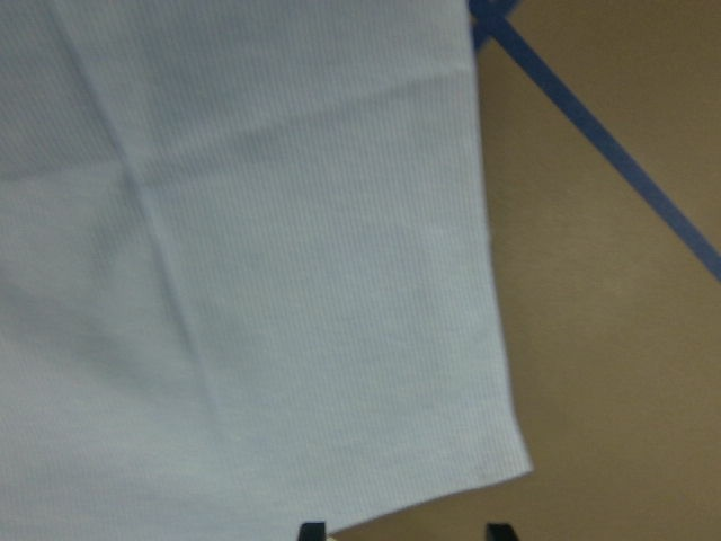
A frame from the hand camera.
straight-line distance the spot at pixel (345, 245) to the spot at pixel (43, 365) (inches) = 6.1
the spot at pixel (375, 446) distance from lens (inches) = 10.9
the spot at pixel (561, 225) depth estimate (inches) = 10.4
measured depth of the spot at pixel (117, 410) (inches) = 10.1
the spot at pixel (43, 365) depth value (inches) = 9.7
